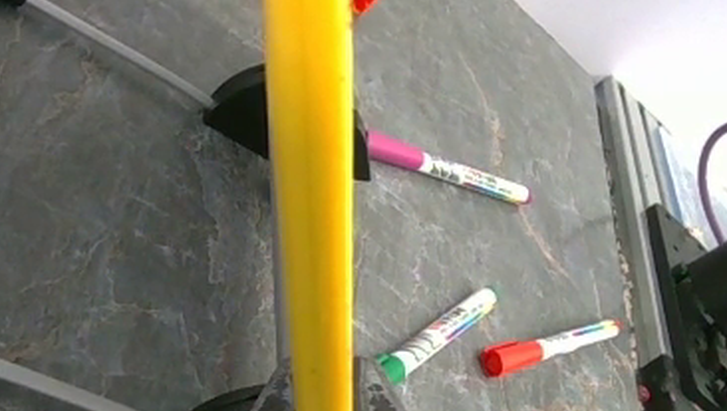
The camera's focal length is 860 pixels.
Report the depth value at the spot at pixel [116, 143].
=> It's about 29.9 cm away.
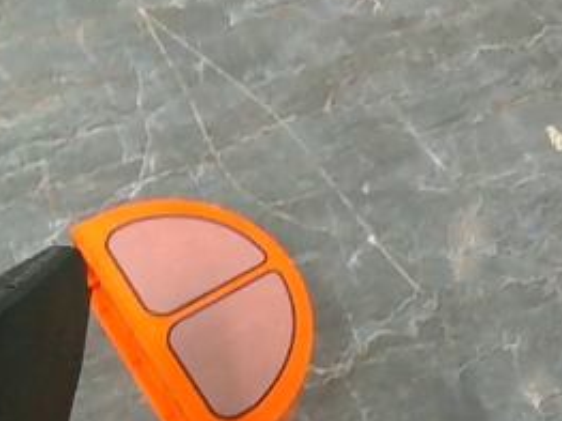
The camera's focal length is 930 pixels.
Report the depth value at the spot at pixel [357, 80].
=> It's about 28.4 cm away.
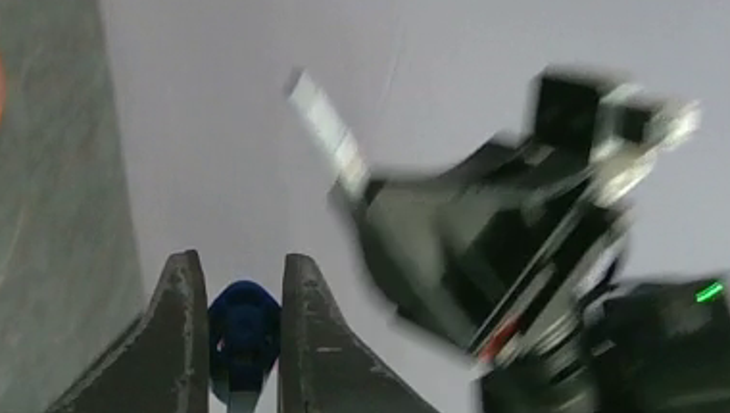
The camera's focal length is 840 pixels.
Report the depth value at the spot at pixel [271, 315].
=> It's about 11.3 cm away.
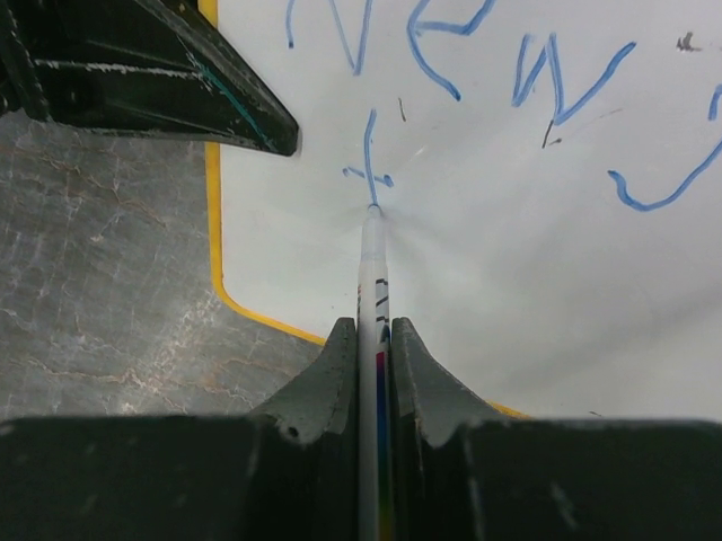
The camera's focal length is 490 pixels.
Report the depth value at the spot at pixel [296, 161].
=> It's about 18.5 cm away.
